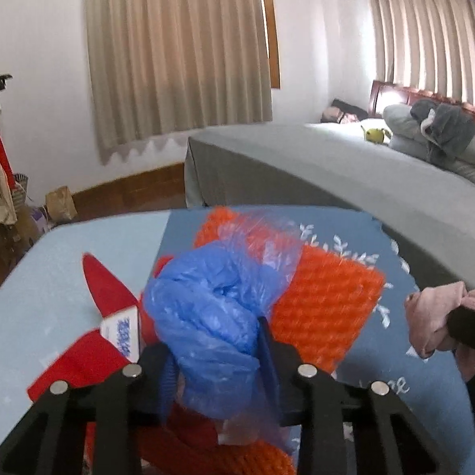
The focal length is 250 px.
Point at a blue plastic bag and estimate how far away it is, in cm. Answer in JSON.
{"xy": [206, 301], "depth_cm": 9.7}
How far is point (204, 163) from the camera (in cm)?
136.2
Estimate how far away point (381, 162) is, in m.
0.823
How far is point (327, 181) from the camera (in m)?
0.652
